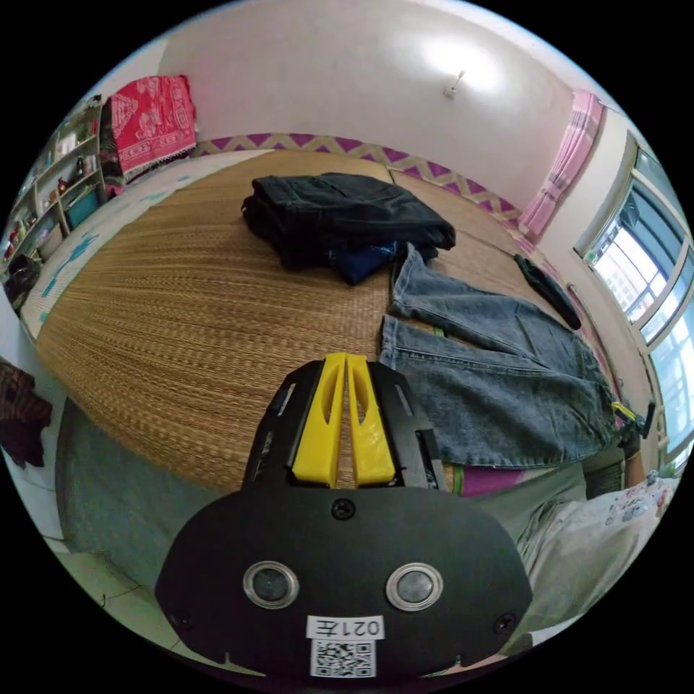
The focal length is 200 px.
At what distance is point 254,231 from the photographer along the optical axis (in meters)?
0.386

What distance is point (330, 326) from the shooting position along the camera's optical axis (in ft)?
0.965

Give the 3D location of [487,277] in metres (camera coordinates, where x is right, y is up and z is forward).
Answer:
(0.456, 0.250, 0.552)

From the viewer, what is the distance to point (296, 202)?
25.0 cm

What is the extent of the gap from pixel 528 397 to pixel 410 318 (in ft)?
0.956

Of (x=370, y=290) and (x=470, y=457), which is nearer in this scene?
(x=470, y=457)

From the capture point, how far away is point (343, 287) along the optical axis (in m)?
0.345

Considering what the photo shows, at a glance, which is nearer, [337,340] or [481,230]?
[337,340]

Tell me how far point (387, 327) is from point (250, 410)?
0.213m

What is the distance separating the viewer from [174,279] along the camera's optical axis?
288mm

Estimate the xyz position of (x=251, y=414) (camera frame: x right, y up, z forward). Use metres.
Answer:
(-0.110, -0.069, 0.207)

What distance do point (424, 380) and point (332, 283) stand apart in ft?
0.729

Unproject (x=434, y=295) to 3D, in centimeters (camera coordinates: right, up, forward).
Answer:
(17.2, 11.6, 37.7)

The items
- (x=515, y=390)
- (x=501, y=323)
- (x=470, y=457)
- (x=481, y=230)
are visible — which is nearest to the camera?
(x=470, y=457)

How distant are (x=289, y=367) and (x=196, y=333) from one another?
0.153 m

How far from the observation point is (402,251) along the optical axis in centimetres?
38.7

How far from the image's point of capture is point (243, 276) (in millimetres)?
317

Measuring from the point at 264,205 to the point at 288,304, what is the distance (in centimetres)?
20.4

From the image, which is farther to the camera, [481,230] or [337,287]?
[481,230]

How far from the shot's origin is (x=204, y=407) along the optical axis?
0.198 metres

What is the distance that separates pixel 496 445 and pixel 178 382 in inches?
17.96

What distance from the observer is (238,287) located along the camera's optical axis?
302 mm

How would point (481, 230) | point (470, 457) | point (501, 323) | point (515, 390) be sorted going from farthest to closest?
point (481, 230) → point (501, 323) → point (515, 390) → point (470, 457)
